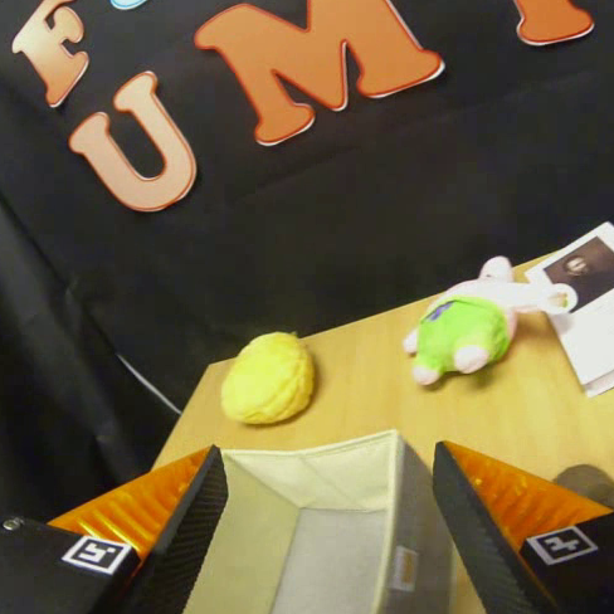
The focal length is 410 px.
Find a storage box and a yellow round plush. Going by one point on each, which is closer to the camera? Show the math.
Storage box: at (357, 574), depth ≈ 30.6 cm
Yellow round plush: at (268, 385), depth ≈ 56.5 cm
Comparison: 30.6 < 56.5
Closer to the camera: storage box
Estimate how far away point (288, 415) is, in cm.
59.2
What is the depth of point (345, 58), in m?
0.60
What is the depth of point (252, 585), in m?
0.30
